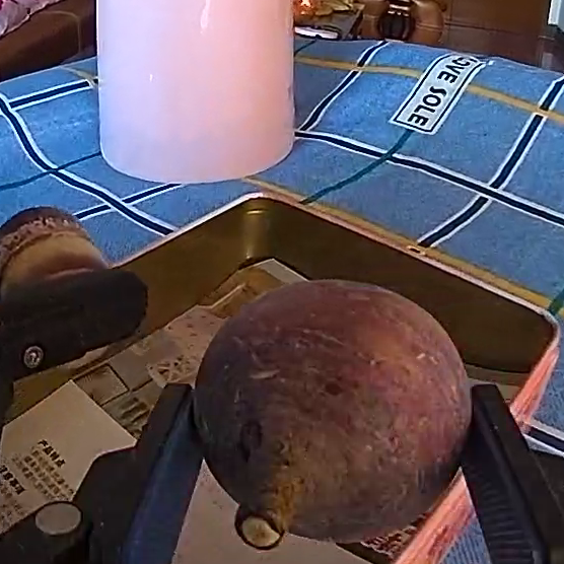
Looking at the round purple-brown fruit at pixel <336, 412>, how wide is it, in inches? 1.9 inches
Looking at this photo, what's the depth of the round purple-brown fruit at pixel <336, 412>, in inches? 3.6 inches
